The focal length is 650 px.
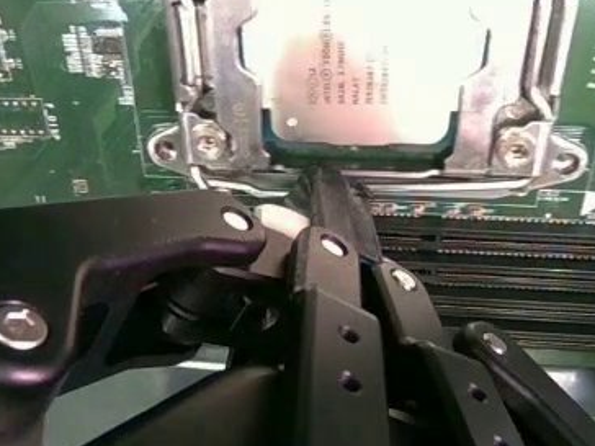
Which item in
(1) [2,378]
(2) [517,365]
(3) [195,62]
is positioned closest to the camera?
(1) [2,378]

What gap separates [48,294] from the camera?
7.5 cm

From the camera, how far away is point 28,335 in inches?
2.70

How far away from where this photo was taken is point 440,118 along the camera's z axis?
5.57 inches

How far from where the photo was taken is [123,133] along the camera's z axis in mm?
161

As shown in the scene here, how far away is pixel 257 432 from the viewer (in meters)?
0.077

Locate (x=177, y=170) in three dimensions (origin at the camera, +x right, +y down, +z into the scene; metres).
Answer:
(-0.030, -0.013, 0.164)

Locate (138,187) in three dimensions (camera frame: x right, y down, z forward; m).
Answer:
(-0.042, -0.009, 0.169)

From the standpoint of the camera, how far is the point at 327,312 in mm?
94

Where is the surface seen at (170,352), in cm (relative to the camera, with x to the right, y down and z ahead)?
(-2.1, 2.1, 10.6)

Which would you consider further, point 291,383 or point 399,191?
point 399,191

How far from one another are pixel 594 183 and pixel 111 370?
11.6 cm

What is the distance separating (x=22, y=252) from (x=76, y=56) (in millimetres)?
87

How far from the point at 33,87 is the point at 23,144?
0.056 ft

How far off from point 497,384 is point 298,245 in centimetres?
4.2

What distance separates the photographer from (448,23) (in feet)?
0.431

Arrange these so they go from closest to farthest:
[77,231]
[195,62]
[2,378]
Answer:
[2,378] → [77,231] → [195,62]

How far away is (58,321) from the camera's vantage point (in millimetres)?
72

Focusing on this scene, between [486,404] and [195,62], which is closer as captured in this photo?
[486,404]

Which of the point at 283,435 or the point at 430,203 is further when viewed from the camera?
the point at 430,203

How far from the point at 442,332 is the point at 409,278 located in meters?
0.016

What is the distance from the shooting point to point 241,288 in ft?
0.356
